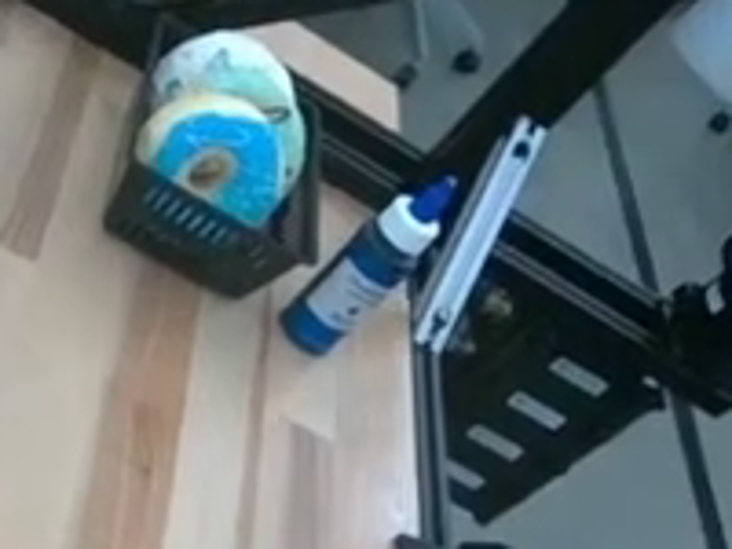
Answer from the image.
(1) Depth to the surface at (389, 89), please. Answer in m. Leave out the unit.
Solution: 0.963
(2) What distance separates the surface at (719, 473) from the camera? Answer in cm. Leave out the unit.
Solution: 301.7
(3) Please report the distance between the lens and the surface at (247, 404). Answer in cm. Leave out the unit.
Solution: 59.6
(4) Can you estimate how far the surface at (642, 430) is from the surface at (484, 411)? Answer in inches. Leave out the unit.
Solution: 81.4
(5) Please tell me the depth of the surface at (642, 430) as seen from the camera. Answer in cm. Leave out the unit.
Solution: 290.0
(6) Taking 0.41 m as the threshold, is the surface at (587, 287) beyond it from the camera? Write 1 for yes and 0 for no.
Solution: 1
